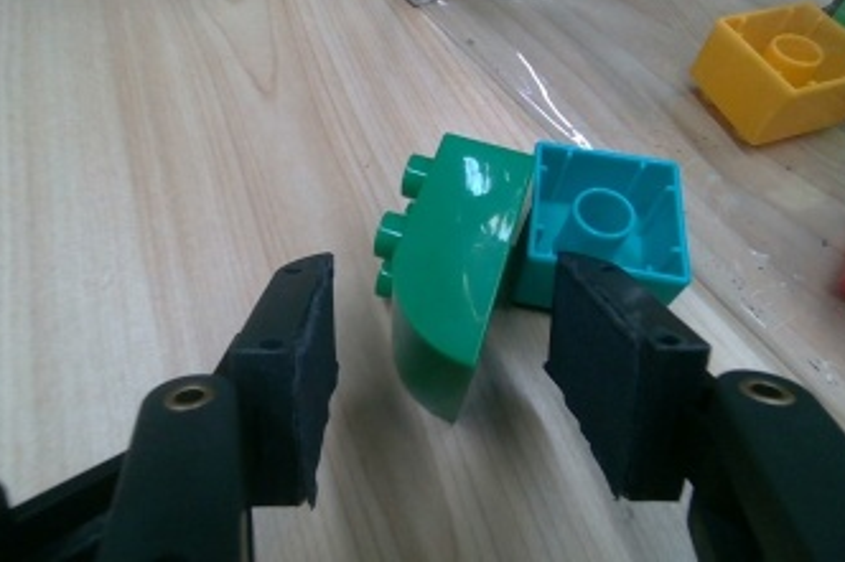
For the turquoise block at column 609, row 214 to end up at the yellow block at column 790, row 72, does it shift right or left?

Right

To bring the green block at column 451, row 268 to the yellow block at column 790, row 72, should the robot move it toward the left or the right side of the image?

Right

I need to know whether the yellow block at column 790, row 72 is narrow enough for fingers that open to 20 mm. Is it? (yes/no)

No

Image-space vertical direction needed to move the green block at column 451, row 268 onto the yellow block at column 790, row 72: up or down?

Up

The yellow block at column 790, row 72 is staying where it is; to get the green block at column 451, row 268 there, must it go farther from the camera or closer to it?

Farther

